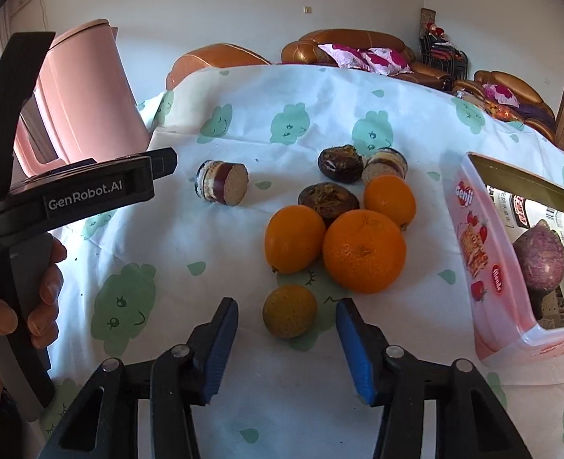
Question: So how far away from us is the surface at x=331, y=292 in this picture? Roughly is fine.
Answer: 0.13 meters

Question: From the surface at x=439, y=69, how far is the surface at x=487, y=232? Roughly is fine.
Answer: 3.77 meters

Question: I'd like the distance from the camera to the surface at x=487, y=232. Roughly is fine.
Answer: 0.11 meters

